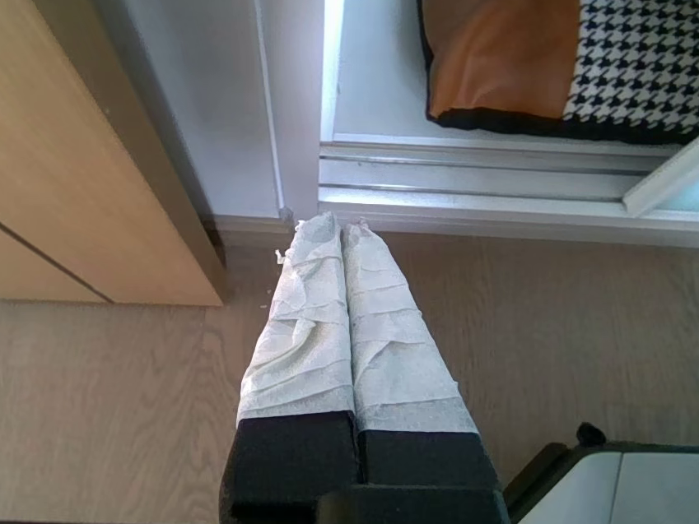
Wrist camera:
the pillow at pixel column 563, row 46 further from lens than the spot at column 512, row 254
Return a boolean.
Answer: False
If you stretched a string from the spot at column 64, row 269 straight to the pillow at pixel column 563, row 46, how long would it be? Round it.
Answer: Around 61 cm.
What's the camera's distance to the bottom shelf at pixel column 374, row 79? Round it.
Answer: Around 76 cm.
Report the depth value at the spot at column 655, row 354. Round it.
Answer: Around 75 cm.
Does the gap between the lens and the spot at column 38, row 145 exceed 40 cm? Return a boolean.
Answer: False
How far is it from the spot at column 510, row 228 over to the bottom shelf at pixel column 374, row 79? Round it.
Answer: Around 28 cm.
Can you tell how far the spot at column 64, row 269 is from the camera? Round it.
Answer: Around 54 cm.
